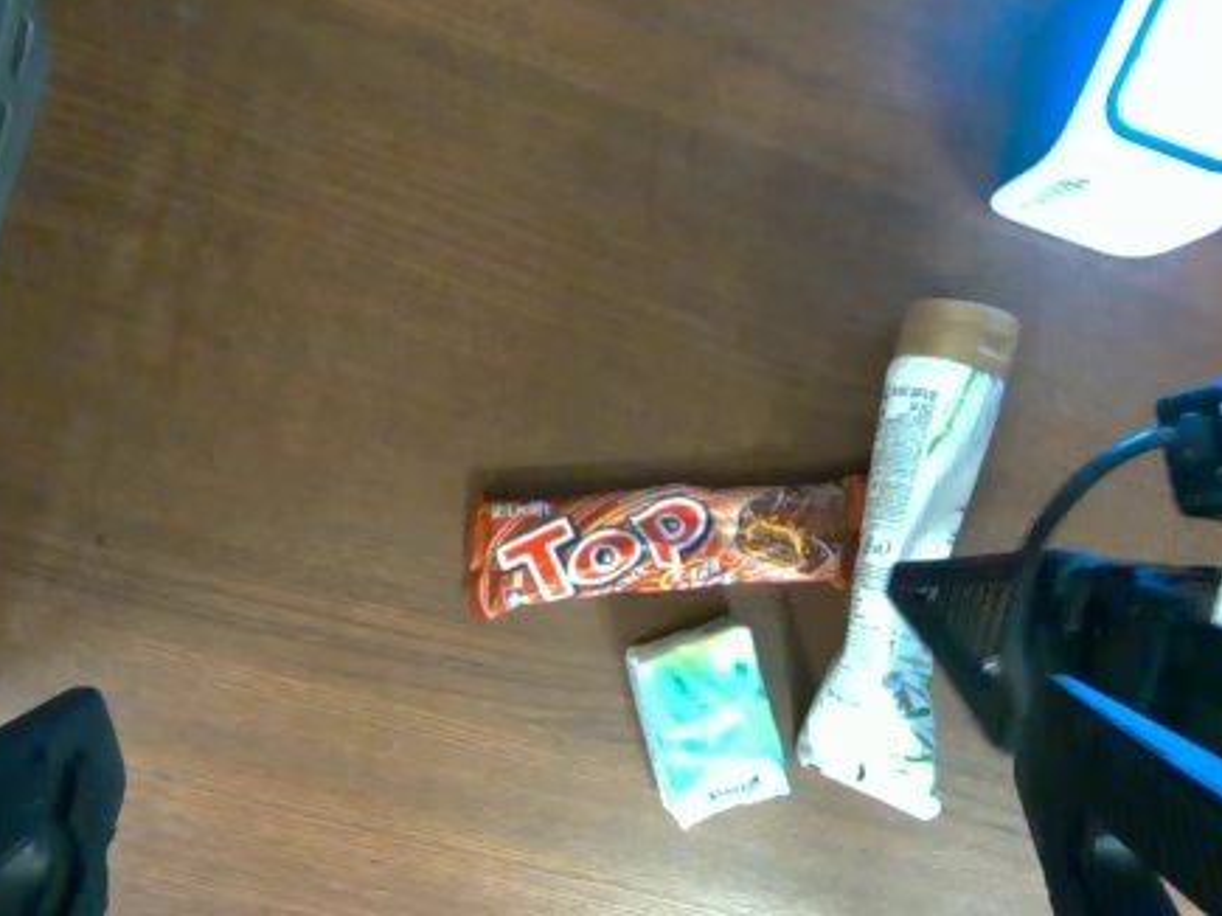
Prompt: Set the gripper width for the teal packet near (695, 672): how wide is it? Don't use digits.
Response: Fifty-four millimetres.

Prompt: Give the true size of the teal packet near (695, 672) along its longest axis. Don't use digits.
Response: Seventy-seven millimetres.

